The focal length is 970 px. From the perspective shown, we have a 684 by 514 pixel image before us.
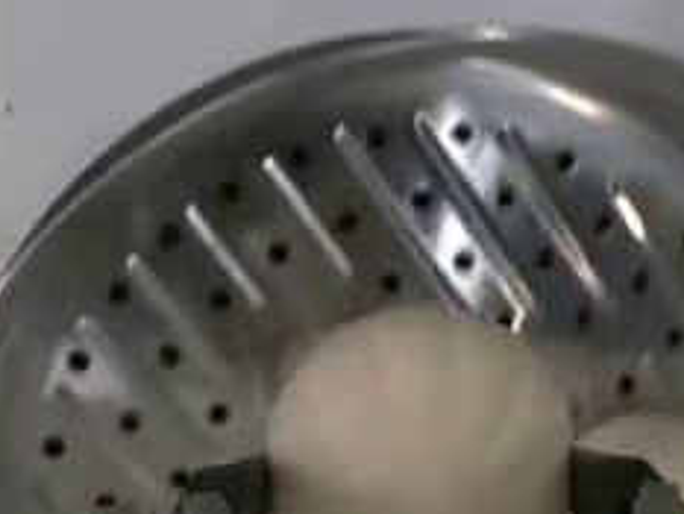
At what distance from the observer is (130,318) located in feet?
0.971

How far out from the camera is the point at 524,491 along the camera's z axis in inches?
8.90

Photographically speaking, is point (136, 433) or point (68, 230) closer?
point (68, 230)

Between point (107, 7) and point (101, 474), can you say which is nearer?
point (101, 474)

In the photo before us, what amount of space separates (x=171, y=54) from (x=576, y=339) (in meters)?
0.220

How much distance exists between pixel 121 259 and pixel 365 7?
20.2 cm

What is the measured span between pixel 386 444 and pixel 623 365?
0.129 metres

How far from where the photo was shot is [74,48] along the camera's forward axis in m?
0.422

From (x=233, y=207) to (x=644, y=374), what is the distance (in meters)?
0.151

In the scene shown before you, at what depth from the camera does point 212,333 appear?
0.989 feet

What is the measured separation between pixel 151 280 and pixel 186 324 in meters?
0.017

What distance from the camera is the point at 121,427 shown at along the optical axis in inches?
11.98

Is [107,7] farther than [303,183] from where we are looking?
Yes

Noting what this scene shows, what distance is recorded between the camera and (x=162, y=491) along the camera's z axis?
308mm

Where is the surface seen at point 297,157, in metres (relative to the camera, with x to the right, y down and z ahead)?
(-0.013, -0.030, 0.295)

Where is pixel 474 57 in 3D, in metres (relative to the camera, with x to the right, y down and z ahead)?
(0.033, -0.050, 0.242)

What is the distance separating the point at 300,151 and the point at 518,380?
0.340 ft

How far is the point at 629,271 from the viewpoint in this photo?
319 mm

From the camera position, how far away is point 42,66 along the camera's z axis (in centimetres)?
42.1

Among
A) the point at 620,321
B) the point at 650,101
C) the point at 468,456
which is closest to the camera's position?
the point at 468,456

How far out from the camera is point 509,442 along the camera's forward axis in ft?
0.747

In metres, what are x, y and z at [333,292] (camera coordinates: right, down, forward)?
(-0.002, 0.011, 0.305)

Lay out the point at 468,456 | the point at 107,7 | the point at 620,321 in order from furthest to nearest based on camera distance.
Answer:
the point at 107,7 → the point at 620,321 → the point at 468,456
